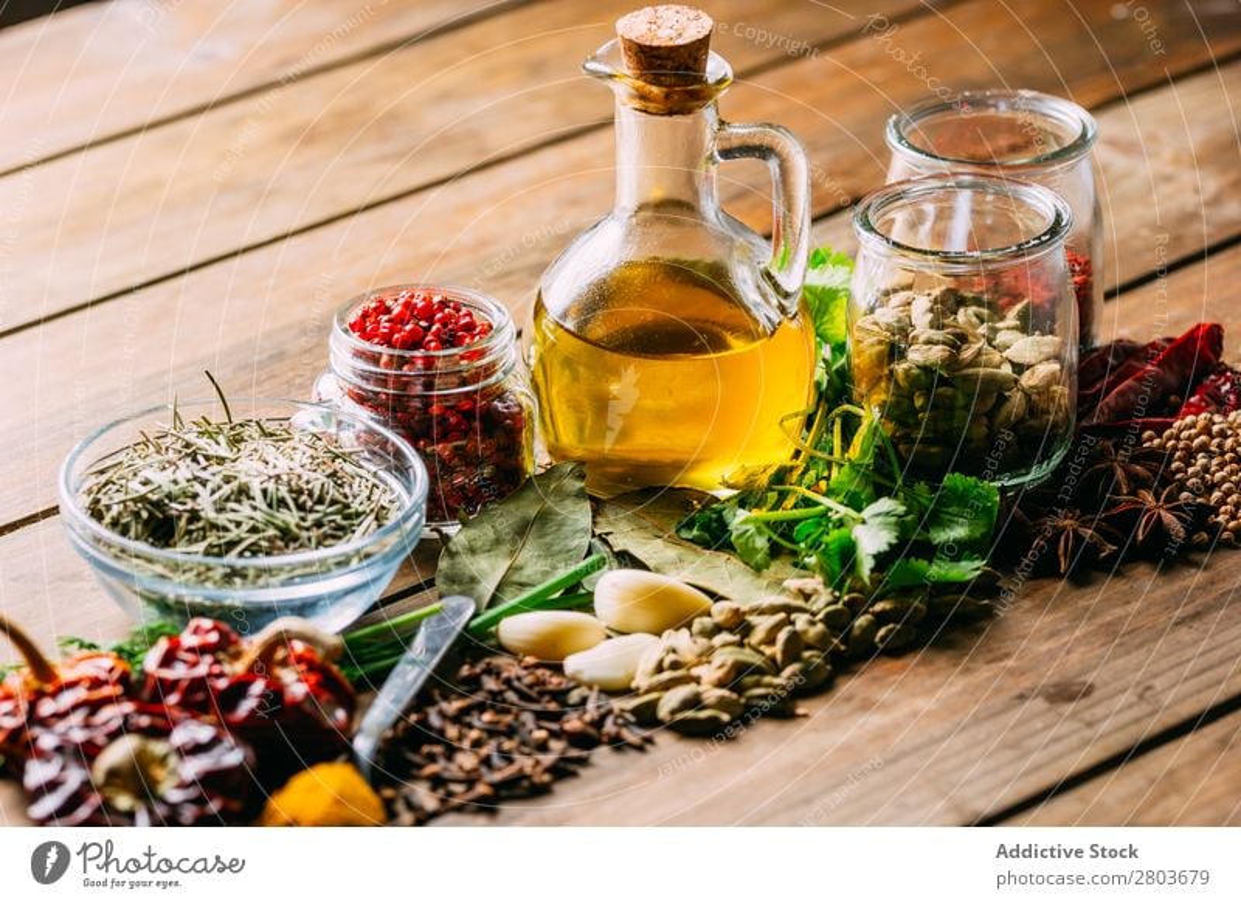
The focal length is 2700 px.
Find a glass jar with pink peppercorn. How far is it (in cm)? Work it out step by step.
Location: (439, 388)
Endpoints: (368, 292), (514, 487)
Apparent size = √((514 − 368)² + (487 − 292)²) = 244 px
Actual size ≈ 7.2 cm
Distance from the camera = focal length × actual size ÷ apparent size = 2700 × 7.2 ÷ 244 = 79.7 cm
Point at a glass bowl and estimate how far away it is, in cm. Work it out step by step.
Location: (252, 576)
Endpoints: (72, 539), (422, 523)
Apparent size = √((422 − 72)² + (539 − 523)²) = 350 px
Actual size ≈ 9.6 cm
Distance from the camera = focal length × actual size ÷ apparent size = 2700 × 9.6 ÷ 350 = 74.1 cm
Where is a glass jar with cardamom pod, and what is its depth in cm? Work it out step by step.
Location: (965, 326)
Endpoints: (947, 174), (987, 478)
Apparent size = √((987 − 947)² + (478 − 174)²) = 307 px
Actual size ≈ 9.2 cm
Distance from the camera = focal length × actual size ÷ apparent size = 2700 × 9.2 ÷ 307 = 80.9 cm
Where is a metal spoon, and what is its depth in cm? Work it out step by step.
Location: (410, 675)
Endpoints: (356, 761), (463, 596)
Apparent size = √((463 − 356)² + (761 − 596)²) = 197 px
Actual size ≈ 5.4 cm
Distance from the camera = focal length × actual size ÷ apparent size = 2700 × 5.4 ÷ 197 = 74.0 cm
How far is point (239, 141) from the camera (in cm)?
105.0
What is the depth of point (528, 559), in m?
0.781
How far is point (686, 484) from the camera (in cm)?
81.2
